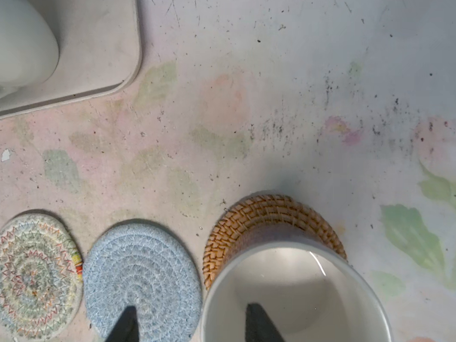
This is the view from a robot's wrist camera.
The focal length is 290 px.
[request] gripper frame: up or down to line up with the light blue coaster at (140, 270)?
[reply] Down
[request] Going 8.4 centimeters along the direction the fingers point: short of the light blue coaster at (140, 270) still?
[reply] Yes
